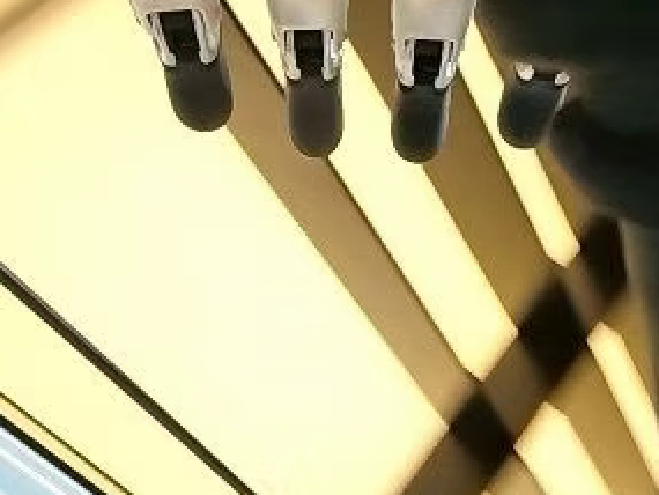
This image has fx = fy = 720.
If you stretched a string from the spot at (630, 70) straight to the spot at (415, 126), how long would it be? Measure in m. ~0.125 meters.
When you look at this photo, can you tell me which of the two, the spot at (532, 5) or the spot at (412, 77), is positioned farther away from the camera that took it? The spot at (412, 77).
Which one is deeper in the image, the spot at (657, 167) or the spot at (306, 45)? The spot at (306, 45).
